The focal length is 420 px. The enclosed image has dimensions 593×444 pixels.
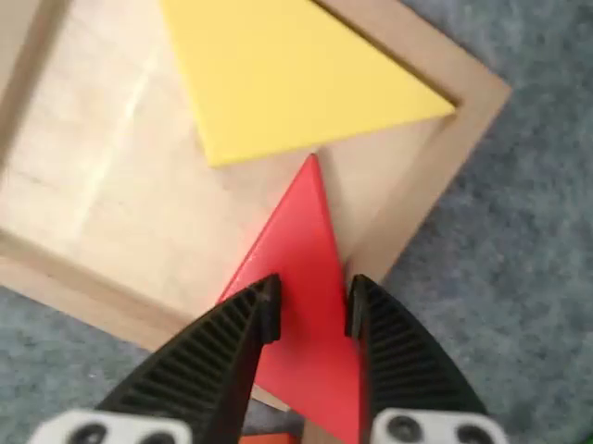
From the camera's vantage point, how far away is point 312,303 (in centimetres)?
12.3

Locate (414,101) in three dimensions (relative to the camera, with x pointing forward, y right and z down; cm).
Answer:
(11.1, 3.2, -3.1)

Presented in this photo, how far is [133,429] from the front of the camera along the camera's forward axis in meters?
0.070

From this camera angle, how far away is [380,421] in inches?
2.90

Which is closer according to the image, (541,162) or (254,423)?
(541,162)

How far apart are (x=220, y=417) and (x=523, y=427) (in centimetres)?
12.9

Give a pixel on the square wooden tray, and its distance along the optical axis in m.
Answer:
[435,61], 0.109 m

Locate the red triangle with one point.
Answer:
(311, 232)

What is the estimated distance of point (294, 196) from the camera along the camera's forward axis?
116 mm

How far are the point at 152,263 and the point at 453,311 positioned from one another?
9.8 cm

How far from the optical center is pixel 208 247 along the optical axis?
12.9cm

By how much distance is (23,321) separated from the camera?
0.444 ft

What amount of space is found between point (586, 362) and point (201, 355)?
135 millimetres

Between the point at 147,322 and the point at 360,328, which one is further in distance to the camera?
the point at 147,322

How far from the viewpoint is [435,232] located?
0.132 meters

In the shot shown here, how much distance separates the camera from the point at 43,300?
0.131 metres

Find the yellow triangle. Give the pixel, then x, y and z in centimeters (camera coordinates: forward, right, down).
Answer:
(278, 73), at (10.8, -0.4, -3.7)

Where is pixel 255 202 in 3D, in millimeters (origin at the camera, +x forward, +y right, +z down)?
(125, -11, -5)

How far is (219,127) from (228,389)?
6.5 cm
